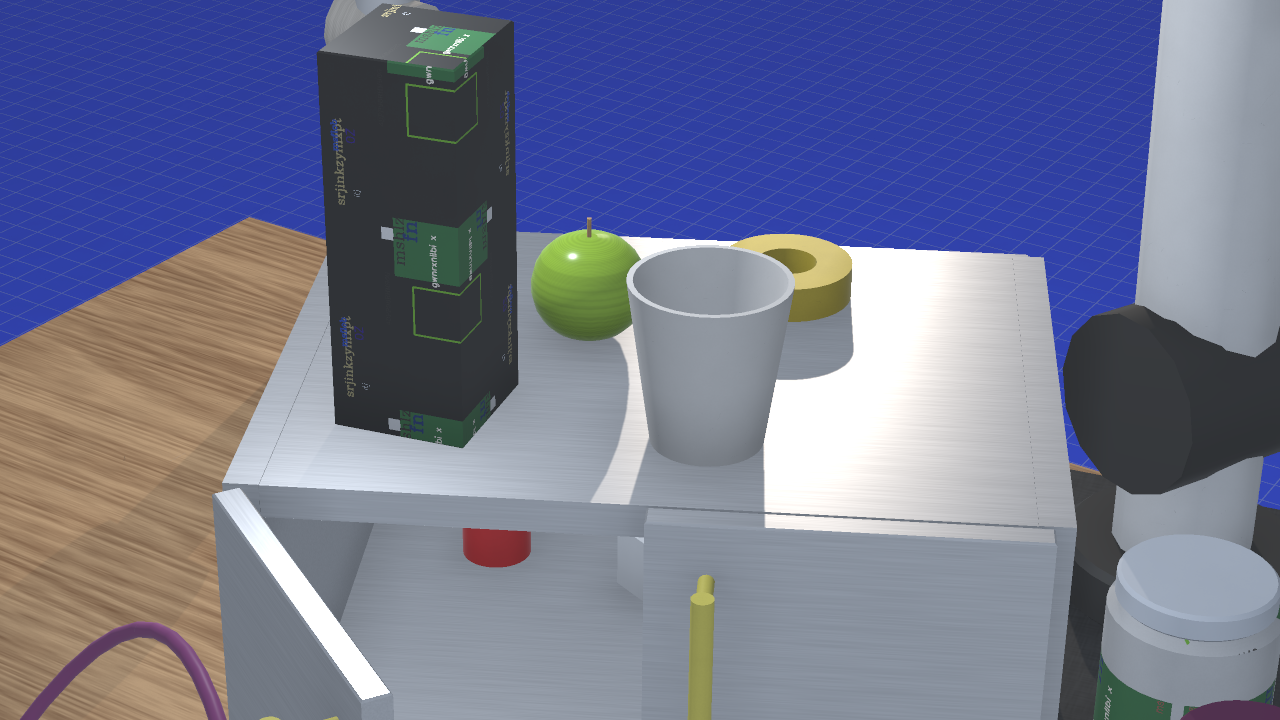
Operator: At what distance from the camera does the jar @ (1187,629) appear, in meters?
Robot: 1.28 m.
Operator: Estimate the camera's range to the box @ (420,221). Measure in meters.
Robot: 1.19 m.
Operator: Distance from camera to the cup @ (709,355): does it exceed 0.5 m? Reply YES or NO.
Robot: YES.
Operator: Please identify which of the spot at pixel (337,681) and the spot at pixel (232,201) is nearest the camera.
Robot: The spot at pixel (337,681).
